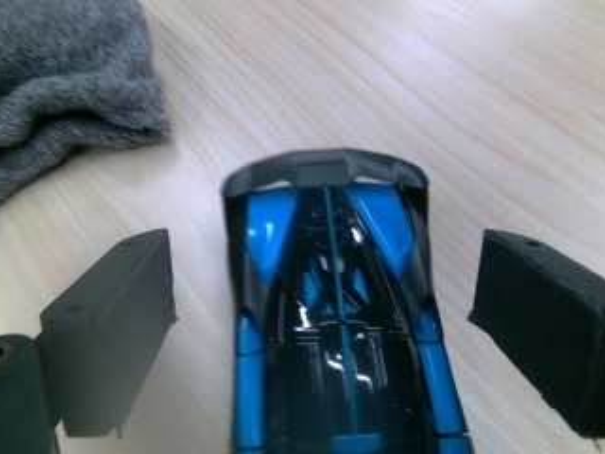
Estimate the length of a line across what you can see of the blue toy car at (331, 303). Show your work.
Real size ≈ 6.0 cm
Edges: (235, 307), (434, 299)
Size in the image = √((434 - 235)² + (307 - 299)²) = 199 px
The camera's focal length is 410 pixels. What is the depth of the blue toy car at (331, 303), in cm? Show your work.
Depth = focal length · real size / size in the image = 410 · 6.0 / 199 = 12.4 cm
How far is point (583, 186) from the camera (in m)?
0.174
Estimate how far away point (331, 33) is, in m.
0.221
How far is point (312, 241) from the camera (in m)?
0.127
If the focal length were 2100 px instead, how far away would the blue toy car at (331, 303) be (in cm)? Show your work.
Depth = focal length · real size / size in the image = 2100 · 6.0 / 199 = 63.3 cm
